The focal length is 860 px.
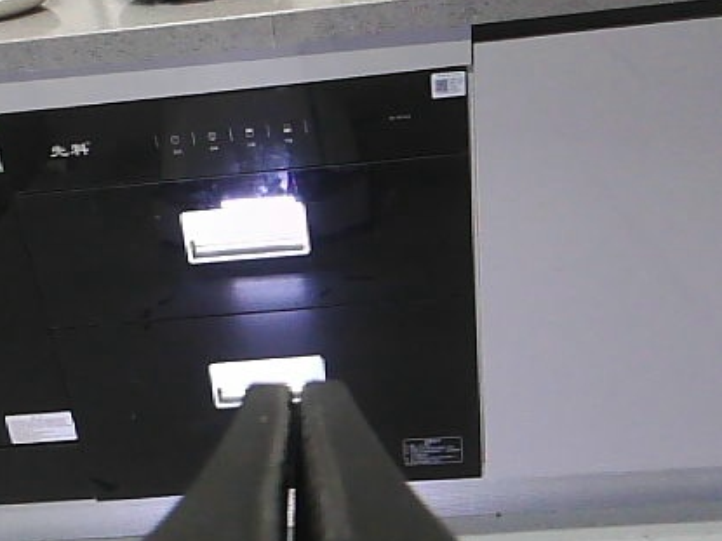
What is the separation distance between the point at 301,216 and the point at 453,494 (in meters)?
0.518

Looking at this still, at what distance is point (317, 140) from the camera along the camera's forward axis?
41.54 inches

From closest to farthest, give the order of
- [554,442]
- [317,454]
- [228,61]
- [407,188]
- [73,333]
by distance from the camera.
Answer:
[317,454] < [228,61] < [407,188] < [73,333] < [554,442]

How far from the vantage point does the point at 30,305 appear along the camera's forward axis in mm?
1160

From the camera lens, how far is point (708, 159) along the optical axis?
1068 millimetres

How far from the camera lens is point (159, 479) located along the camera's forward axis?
131.8 centimetres

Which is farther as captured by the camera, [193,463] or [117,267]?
[193,463]

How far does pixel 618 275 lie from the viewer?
1.147 metres

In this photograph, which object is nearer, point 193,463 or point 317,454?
point 317,454

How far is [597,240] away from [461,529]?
52.1cm

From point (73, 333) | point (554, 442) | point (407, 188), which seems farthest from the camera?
point (554, 442)

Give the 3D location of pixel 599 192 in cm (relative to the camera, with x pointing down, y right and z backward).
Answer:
(-9.7, 29.3, -108.8)

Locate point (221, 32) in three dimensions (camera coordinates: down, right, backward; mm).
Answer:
(-275, -160, -974)

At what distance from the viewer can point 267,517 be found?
82 millimetres

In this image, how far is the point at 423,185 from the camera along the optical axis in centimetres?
108.7

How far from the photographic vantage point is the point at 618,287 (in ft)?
3.793

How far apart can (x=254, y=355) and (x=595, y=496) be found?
558mm

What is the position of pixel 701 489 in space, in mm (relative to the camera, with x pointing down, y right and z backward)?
(321, 498, -1333)

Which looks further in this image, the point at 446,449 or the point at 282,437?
the point at 446,449

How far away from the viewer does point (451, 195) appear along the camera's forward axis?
43.04 inches

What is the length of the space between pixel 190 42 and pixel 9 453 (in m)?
0.703

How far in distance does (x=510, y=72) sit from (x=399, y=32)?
0.140 metres

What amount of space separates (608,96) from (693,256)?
251 mm
